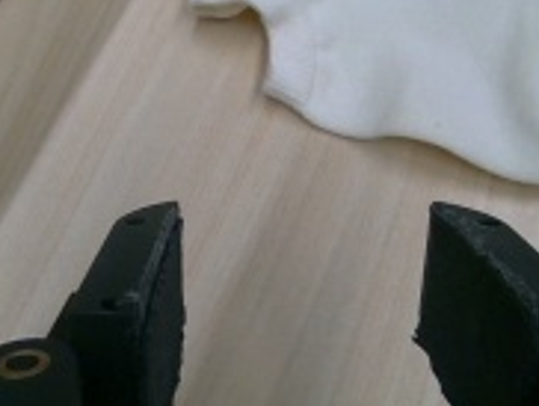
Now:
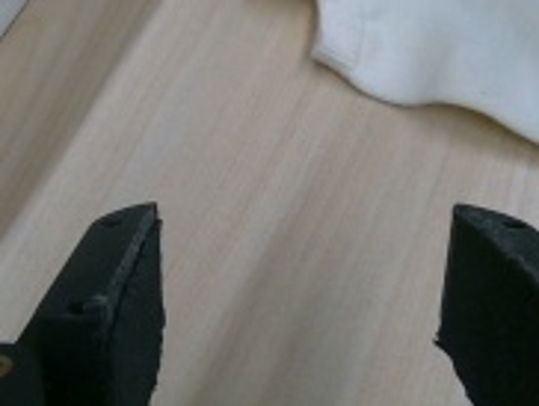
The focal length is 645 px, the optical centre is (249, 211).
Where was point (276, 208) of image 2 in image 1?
[229, 253]
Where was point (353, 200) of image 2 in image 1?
[308, 241]
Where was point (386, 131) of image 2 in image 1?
[341, 167]
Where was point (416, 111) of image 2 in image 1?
[371, 144]
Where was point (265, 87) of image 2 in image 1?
[215, 126]
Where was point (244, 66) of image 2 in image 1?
[193, 105]
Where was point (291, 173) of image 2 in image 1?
[244, 215]
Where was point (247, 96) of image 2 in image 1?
[197, 136]
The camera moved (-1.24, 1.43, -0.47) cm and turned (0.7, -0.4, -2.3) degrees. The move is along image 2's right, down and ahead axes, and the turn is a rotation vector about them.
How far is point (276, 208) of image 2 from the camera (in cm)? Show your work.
In image 1: (229, 253)
Lens distortion: small
Without the rotation = (229, 253) rotated by (-0.7, 0.4, 2.3) degrees = (232, 260)
Shift in y = 260 − 208 = 52 px
Pixels from centre = 260 − 211 = 49 px
Depth = (focal length × move down − pixels from centre × move ahead) / shift = (645 × 1.43 − 49 × (-0.47)) / 52 = (922.35 − (-23.03)) / 52 = 945.38 / 52 = 18.2 cm
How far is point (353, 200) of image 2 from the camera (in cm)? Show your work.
In image 1: (308, 241)
Lens distortion: small
Without the rotation = (308, 241) rotated by (-0.7, 0.4, 2.3) degrees = (311, 251)
Shift in y = 251 − 200 = 51 px
Pixels from centre = 251 − 211 = 40 px
Depth = (focal length × move down − pixels from centre × move ahead) / shift = (645 × 1.43 − 40 × (-0.47)) / 51 = (922.35 − (-18.8)) / 51 = 941.15 / 51 = 18.5 cm
